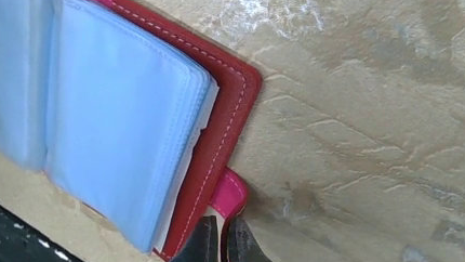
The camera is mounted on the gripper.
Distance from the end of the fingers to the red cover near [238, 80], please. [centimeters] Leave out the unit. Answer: 5.0
